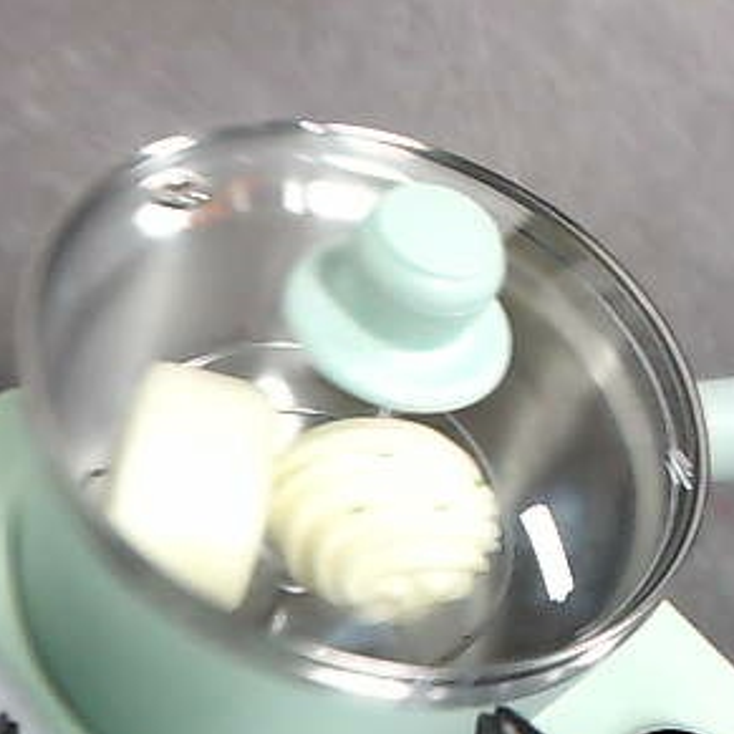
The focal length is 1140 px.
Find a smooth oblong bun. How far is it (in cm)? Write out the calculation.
Pixel: (187, 477)
Endpoints: (120, 449), (268, 507)
Apparent span = sqrt((268 - 120)**2 + (507 - 449)**2) = 159 px
Actual span ~ 3.8 cm
Depth = focal length * actual span / apparent span = 1140 * 3.8 / 159 = 27.2 cm
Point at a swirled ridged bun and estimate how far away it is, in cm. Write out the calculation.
Pixel: (384, 515)
Endpoints: (277, 464), (487, 569)
Apparent span = sqrt((487 - 277)**2 + (569 - 464)**2) = 235 px
Actual span ~ 5.7 cm
Depth = focal length * actual span / apparent span = 1140 * 5.7 / 235 = 27.7 cm
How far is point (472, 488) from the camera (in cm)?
28.2
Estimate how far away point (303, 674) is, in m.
0.215
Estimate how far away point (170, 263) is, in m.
0.281
